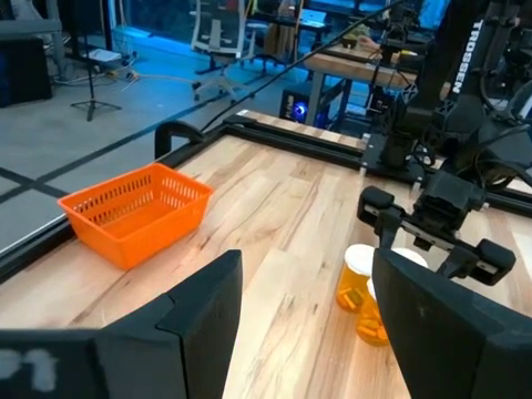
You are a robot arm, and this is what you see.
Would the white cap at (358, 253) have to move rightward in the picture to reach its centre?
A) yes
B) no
B) no
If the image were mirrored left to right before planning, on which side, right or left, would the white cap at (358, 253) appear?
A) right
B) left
B) left
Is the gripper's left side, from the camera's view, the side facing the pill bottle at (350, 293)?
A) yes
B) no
B) no
